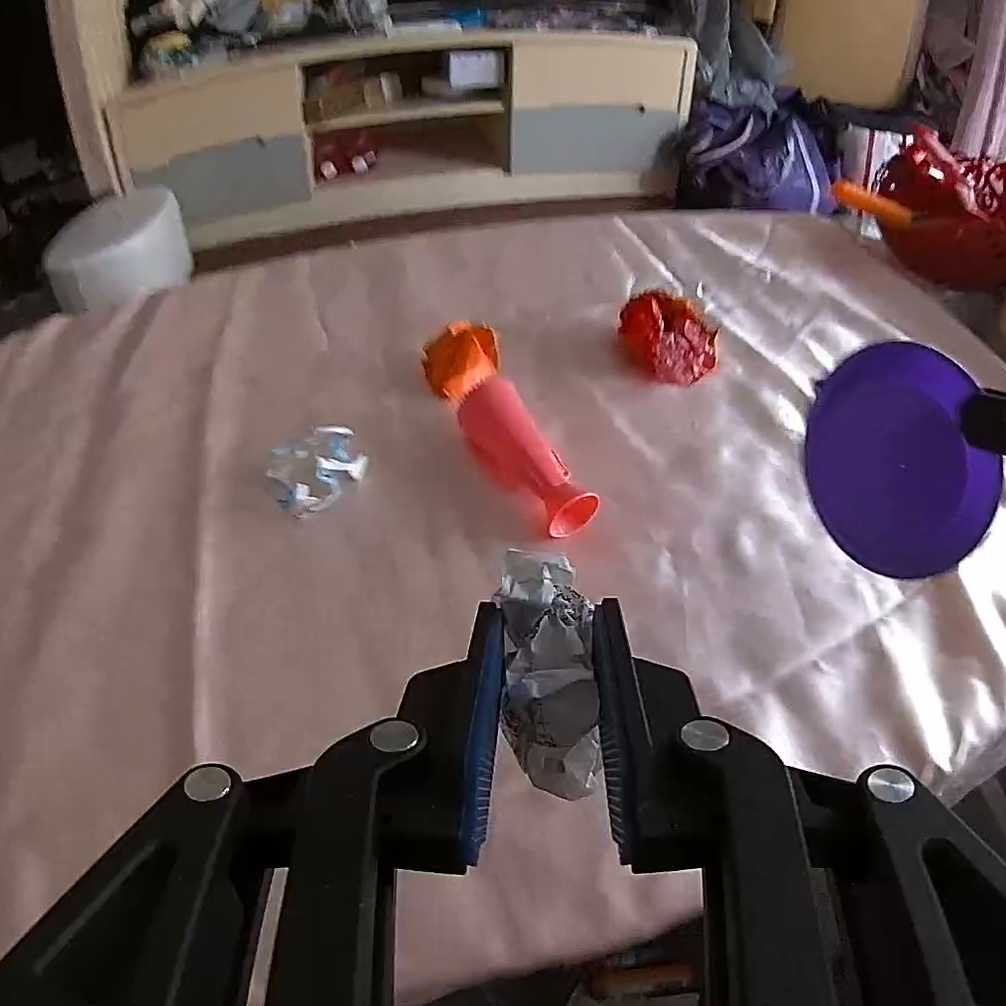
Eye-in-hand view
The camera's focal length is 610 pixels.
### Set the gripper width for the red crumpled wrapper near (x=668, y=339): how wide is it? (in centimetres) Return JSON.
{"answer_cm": 6.5}

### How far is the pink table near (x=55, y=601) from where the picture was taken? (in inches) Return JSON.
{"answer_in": 9.5}

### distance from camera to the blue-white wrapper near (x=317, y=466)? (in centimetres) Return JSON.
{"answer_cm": 29.5}

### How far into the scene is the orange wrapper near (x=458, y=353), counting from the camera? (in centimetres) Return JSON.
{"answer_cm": 35.7}

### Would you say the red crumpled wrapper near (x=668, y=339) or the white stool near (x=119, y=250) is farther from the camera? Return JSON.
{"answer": "white stool"}

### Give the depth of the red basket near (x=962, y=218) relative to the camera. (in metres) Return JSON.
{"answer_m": 0.458}

